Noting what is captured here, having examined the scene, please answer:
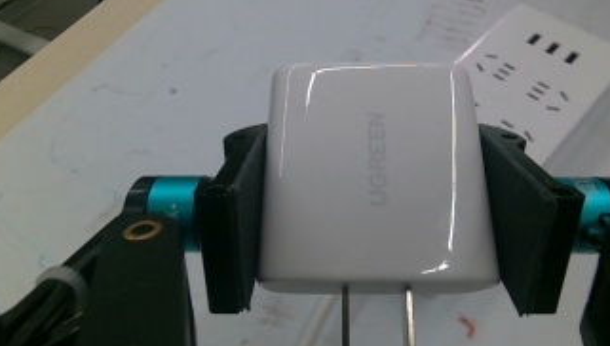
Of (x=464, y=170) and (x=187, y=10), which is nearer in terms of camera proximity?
(x=464, y=170)

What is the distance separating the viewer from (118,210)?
0.29 metres

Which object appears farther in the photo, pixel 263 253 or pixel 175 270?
pixel 263 253

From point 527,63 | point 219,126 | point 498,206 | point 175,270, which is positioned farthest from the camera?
point 219,126

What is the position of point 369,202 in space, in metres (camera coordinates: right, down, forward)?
(0.015, 0.006, 0.091)

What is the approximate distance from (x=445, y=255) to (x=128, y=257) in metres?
0.06

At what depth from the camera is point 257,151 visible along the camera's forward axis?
0.09 meters

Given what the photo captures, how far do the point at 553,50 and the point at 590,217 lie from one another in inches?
9.69

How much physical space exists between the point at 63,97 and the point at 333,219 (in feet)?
1.11

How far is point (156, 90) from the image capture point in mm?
340

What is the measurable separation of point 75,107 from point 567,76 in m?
0.37

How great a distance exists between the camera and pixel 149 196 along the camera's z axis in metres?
0.08

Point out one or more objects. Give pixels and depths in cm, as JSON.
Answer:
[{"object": "charger", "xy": [371, 181], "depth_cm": 9.2}]

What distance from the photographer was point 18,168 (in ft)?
1.04

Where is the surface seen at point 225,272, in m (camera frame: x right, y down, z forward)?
(-0.015, 0.019, 0.081)

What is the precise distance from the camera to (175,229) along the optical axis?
0.237ft

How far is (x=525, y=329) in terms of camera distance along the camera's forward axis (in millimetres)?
214

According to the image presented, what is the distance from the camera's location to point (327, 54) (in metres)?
0.34
